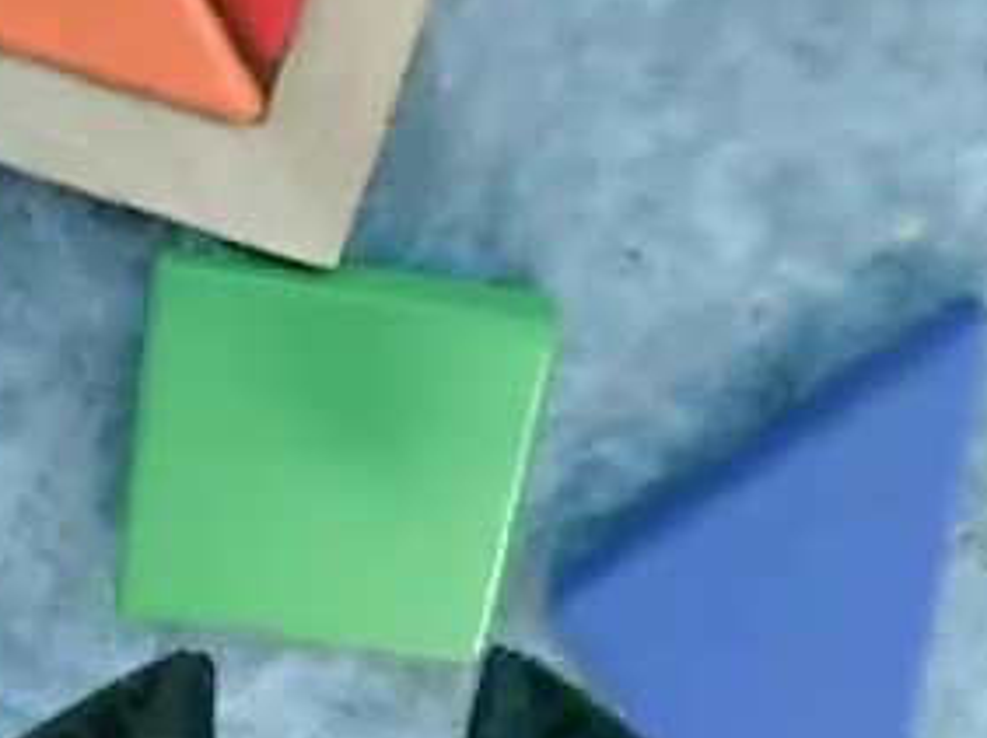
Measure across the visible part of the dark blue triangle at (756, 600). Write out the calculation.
True size ≈ 3.2 cm
Edge pixels: (574, 566), (931, 633)
Size in pixels = sqrt((931 - 574)^2 + (633 - 566)^2) = 363 px
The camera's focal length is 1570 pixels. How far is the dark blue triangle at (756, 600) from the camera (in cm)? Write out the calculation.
Depth = focal length * true size / size in pixels = 1570 * 3.2 / 363 = 13.8 cm
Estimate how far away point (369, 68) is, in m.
0.125
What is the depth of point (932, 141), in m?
0.135
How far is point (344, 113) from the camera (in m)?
0.127
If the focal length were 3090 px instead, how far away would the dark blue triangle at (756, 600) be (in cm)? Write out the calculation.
Depth = focal length * true size / size in pixels = 3090 * 3.2 / 363 = 27.2 cm
